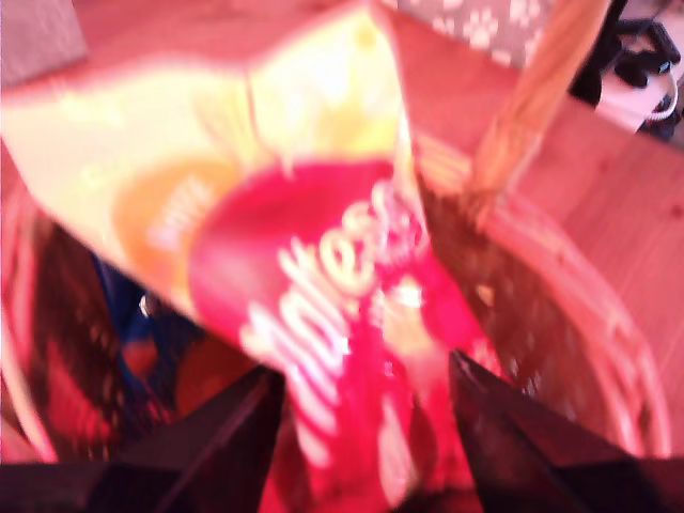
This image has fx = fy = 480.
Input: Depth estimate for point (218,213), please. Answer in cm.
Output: Roughly 13cm.
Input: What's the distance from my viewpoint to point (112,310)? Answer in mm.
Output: I'd say 145mm.
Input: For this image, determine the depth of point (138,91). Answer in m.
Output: Depth: 0.13m.
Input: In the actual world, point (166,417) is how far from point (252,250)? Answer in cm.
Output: About 7cm.
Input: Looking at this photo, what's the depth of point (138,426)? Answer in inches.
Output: I'd say 6in.
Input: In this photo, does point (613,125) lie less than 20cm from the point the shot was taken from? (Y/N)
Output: N
